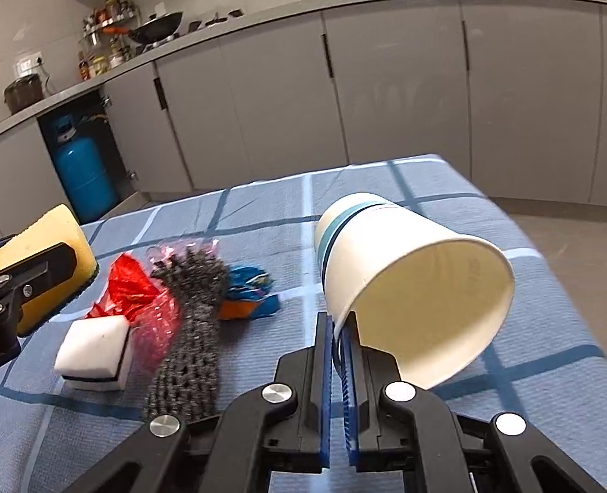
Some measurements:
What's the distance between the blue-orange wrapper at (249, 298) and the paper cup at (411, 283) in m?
0.133
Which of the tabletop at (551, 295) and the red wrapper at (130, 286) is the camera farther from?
red wrapper
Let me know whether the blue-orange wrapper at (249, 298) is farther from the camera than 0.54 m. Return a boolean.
False
